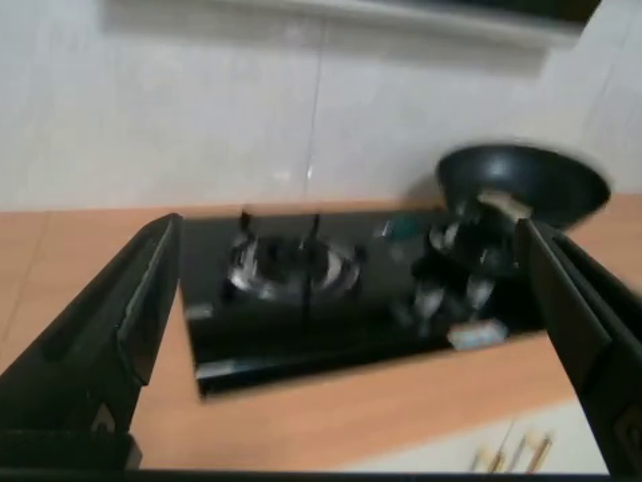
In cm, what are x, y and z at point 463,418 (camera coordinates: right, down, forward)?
(15.1, 18.8, 46.2)

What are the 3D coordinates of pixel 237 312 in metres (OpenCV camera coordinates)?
(-0.106, 0.090, 0.553)

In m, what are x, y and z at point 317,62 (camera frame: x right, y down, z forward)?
(-0.006, -0.316, 0.770)

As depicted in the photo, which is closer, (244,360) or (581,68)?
(244,360)

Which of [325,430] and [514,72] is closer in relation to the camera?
[325,430]

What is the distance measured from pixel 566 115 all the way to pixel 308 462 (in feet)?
3.219

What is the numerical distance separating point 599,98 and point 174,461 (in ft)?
3.661

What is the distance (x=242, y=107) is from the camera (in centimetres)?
80.2

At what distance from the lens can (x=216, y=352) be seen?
1.611 feet

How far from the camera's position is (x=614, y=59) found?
0.951m

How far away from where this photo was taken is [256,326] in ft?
1.760

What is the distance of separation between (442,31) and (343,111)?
0.233 m

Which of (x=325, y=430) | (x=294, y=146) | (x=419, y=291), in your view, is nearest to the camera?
(x=325, y=430)

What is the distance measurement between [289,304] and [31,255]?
369 mm

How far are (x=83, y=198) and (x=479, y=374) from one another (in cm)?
72.0

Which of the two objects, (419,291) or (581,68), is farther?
(581,68)

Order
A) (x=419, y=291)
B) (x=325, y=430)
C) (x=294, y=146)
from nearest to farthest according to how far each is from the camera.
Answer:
(x=325, y=430) → (x=419, y=291) → (x=294, y=146)

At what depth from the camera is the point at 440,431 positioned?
0.448 metres

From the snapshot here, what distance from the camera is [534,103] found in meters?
0.968

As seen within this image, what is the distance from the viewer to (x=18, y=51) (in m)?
0.651

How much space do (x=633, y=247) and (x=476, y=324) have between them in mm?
479

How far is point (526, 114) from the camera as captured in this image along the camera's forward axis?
0.982m

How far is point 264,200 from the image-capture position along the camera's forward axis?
917 mm
